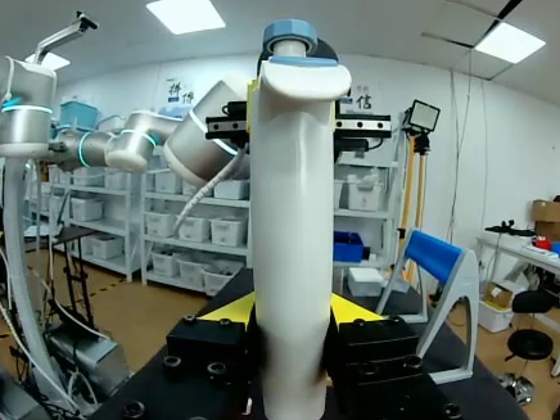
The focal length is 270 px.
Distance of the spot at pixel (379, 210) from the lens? Approx. 2.43 m.
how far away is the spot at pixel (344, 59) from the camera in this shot Approx. 2.57 m.
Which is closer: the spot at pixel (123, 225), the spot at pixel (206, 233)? The spot at pixel (206, 233).
